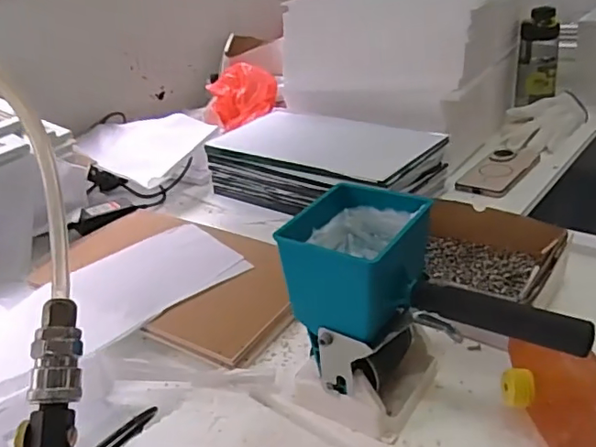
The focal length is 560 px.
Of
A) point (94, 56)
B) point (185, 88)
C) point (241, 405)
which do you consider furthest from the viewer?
point (185, 88)

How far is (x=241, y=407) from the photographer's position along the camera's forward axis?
529mm

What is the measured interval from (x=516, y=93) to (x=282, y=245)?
93.5 cm

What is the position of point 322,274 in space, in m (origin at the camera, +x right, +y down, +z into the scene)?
(0.019, 0.039, 0.435)

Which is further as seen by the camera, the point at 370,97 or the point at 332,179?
the point at 370,97

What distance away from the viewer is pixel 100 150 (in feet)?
3.607

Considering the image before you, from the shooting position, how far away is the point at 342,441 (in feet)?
1.567

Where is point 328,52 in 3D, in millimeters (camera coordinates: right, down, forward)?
(55, -307, 1013)

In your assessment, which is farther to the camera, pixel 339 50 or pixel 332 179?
pixel 339 50

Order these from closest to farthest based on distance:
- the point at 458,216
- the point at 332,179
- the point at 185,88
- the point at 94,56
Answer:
the point at 458,216 → the point at 332,179 → the point at 94,56 → the point at 185,88

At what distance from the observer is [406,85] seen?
950 mm

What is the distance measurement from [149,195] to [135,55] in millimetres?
464

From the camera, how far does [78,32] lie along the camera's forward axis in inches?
49.29

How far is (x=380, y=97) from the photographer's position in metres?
0.983

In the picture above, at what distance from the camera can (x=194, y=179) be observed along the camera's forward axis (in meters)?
1.068

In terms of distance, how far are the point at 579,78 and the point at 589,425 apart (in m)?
0.972

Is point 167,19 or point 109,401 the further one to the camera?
point 167,19

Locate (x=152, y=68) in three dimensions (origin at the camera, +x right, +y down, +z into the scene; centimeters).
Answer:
(-35.3, -37.7, 137.0)

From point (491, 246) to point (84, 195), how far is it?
686mm

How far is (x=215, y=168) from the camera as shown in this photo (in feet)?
3.315

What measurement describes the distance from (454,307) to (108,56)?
1.118 meters

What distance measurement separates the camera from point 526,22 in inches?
44.25

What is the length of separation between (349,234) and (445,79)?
485 millimetres
